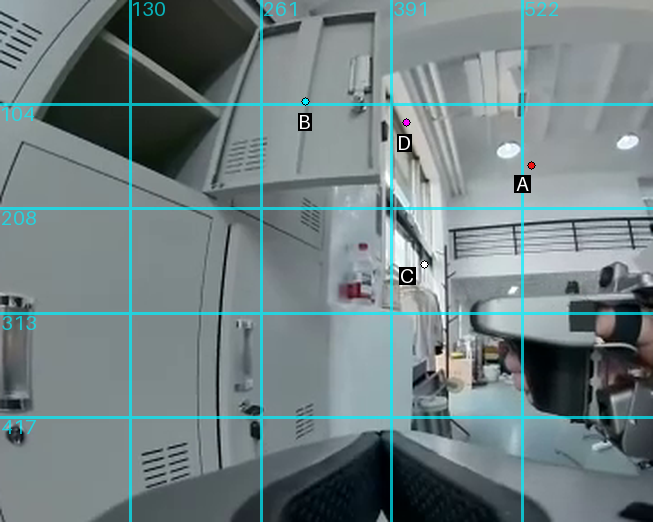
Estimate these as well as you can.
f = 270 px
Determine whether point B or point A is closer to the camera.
point B
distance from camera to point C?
roughly 16.2 feet
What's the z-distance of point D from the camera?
roughly 14.7 feet
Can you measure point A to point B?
roughly 23.2 feet
